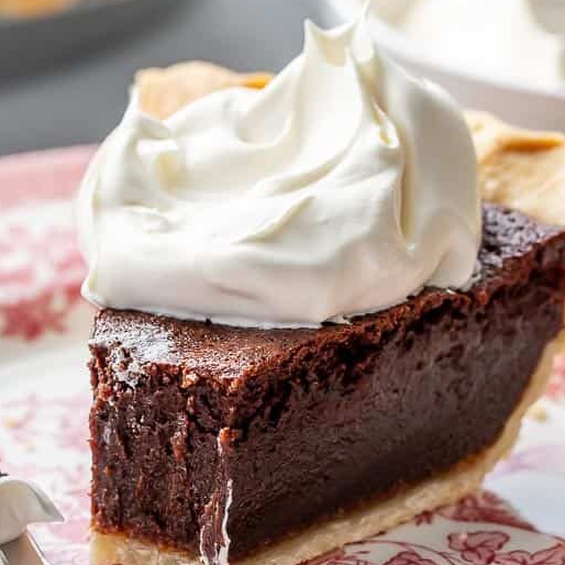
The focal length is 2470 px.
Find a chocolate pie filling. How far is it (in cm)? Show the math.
Location: (316, 399)
Opposite edges: (95, 483), (561, 312)
Apparent span = √((561 − 95)² + (483 − 312)²) = 496 px
True span ≈ 7.4 cm
Depth = focal length × true span ÷ apparent span = 2470 × 7.4 ÷ 496 = 36.9 cm
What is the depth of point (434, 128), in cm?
37.1
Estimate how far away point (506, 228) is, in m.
0.389
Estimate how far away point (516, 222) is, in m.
0.391
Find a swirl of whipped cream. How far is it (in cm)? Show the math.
Location: (284, 196)
Opposite edges: (82, 235), (474, 156)
Apparent span = √((474 − 82)² + (235 − 156)²) = 400 px
True span ≈ 5.9 cm
Depth = focal length × true span ÷ apparent span = 2470 × 5.9 ÷ 400 = 36.4 cm
